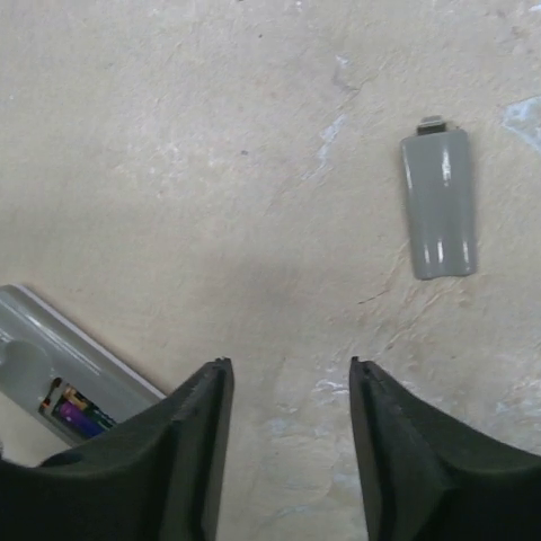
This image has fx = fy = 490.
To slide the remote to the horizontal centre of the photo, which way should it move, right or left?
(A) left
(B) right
(B)
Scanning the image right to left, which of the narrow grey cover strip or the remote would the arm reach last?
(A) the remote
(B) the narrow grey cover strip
(A)
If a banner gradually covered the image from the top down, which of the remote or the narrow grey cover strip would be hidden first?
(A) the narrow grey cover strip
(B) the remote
(A)
